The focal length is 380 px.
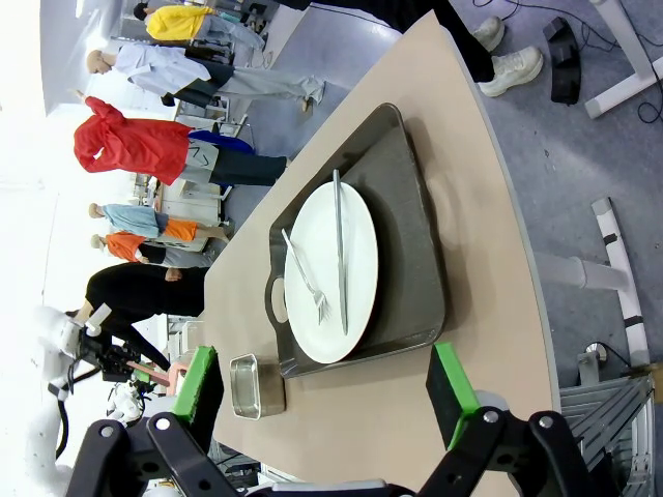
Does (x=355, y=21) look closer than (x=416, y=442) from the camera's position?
No

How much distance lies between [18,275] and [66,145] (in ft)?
5.006

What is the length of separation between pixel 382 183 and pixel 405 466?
0.343 m

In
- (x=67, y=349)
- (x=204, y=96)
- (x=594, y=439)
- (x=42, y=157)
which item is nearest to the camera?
(x=594, y=439)

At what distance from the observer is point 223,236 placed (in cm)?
410.7

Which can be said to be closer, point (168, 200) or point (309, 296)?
point (309, 296)

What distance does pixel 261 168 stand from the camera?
232.1 cm

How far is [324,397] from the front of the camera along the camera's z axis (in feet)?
1.798

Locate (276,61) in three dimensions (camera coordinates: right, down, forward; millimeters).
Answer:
(-564, -1936, 3371)

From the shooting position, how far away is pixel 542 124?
3.483 ft

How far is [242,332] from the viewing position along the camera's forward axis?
904mm

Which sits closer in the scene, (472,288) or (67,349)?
(472,288)

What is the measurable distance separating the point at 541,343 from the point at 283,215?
486 millimetres

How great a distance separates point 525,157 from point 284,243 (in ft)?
3.001

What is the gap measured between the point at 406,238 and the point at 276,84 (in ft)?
7.331

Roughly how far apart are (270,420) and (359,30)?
2.270m

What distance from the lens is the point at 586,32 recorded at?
0.877m

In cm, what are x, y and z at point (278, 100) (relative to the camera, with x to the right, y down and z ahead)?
(-48.9, -139.1, 315.4)

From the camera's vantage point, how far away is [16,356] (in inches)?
101.58

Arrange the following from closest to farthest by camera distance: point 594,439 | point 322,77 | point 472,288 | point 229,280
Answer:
point 472,288
point 594,439
point 229,280
point 322,77

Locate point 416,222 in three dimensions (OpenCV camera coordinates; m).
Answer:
(0.093, -0.037, 0.406)

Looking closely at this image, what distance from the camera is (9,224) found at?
110.29 inches

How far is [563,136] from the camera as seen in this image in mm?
997
